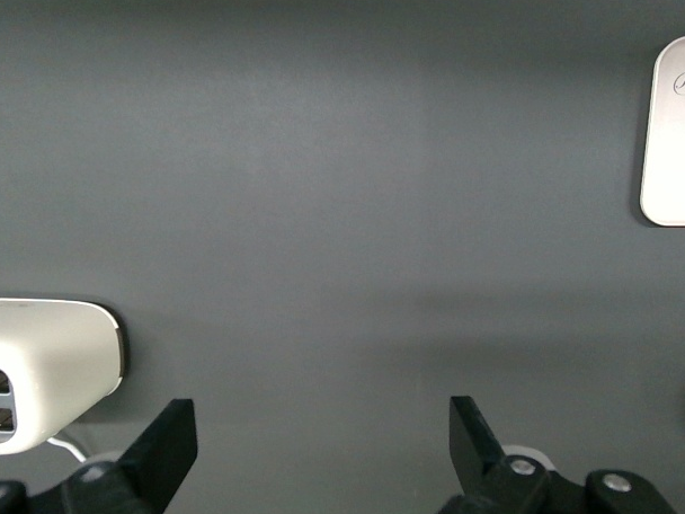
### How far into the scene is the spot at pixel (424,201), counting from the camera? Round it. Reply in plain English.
The spot at pixel (424,201) lies at roughly 0.55 m from the camera.

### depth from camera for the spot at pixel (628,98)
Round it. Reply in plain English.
Seen from the camera, the spot at pixel (628,98) lies at a depth of 0.52 m.

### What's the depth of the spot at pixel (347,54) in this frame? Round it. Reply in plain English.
The z-distance from the camera to the spot at pixel (347,54) is 0.53 m.

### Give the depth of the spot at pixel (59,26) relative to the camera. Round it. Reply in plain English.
Seen from the camera, the spot at pixel (59,26) lies at a depth of 0.54 m.

